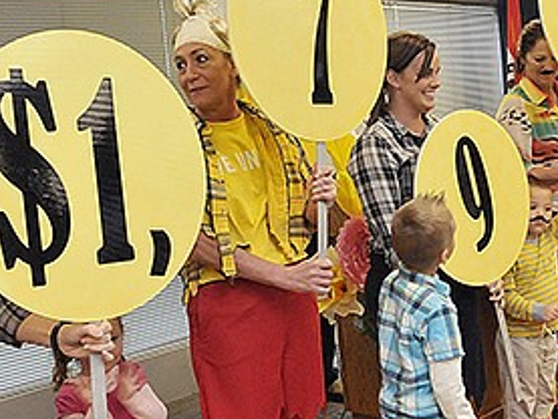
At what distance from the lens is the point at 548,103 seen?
3071 mm

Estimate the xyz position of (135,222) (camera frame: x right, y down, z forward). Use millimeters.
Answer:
(-259, 25, 1699)

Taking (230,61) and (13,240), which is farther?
(230,61)

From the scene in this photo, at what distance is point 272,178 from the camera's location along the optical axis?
216cm

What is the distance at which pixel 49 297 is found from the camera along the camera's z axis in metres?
1.57

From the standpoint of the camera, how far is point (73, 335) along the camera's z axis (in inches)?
64.4

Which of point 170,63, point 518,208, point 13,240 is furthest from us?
point 170,63

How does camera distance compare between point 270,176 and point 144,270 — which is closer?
point 144,270

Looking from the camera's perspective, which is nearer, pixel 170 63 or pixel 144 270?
pixel 144 270

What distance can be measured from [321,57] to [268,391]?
77 cm

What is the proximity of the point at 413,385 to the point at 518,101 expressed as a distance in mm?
1302

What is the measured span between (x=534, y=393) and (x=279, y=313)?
3.78 feet

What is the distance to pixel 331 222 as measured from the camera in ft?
9.35

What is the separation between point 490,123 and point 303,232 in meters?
0.64

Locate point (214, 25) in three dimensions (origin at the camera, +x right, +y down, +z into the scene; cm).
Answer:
(-14, -41, 209)

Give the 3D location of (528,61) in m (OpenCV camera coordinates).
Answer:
(0.82, -0.48, 3.03)

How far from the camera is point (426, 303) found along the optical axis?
2.04 metres

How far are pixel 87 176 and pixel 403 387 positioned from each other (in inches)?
35.3

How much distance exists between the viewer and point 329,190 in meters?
2.08

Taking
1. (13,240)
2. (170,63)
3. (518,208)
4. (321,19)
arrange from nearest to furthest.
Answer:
(13,240)
(321,19)
(518,208)
(170,63)

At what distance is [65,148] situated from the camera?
1629mm

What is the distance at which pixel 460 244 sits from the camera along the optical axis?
231 centimetres

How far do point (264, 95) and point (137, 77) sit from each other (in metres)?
0.29
